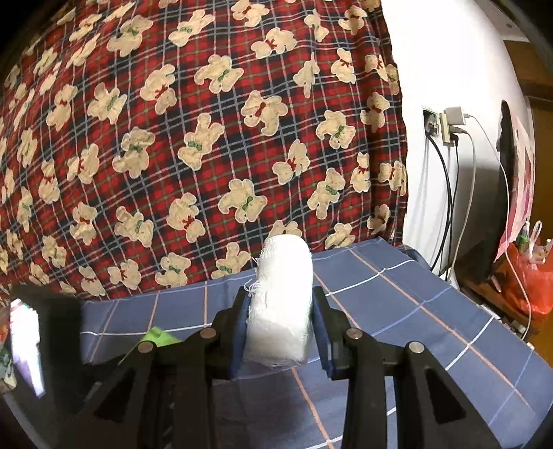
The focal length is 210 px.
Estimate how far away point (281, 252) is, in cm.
12.8
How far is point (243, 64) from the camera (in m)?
0.243
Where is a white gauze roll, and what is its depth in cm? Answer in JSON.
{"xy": [282, 304], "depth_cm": 10.2}
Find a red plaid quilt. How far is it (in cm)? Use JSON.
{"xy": [207, 138], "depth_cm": 27.8}
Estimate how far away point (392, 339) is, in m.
0.196
